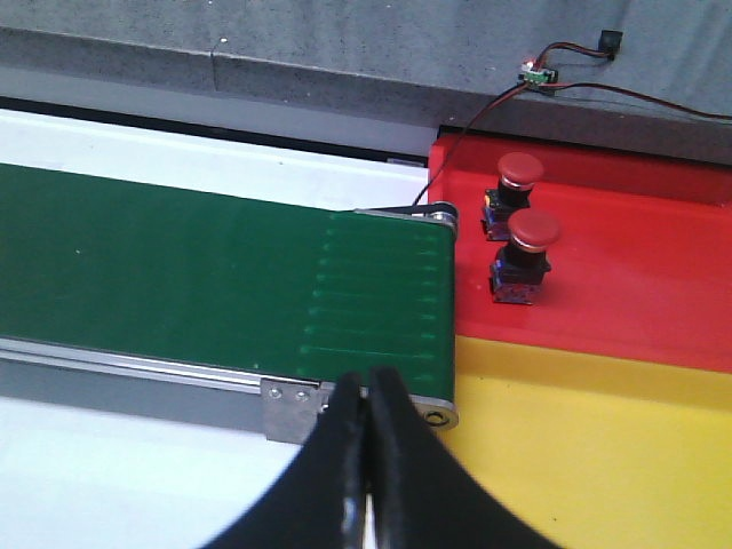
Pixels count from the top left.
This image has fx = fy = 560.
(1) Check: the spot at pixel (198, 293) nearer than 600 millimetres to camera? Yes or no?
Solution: yes
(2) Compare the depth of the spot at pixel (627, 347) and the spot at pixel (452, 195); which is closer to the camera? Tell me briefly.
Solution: The spot at pixel (627, 347) is nearer the lens.
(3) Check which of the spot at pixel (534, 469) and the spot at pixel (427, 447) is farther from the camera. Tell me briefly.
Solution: Probably the spot at pixel (534, 469).
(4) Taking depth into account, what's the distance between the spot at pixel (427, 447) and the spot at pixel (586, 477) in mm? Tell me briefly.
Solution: About 329 millimetres apart.
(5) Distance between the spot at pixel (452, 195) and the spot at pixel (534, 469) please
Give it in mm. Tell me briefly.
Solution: About 276 millimetres.
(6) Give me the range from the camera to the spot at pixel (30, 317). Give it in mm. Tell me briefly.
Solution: Depth: 336 millimetres.
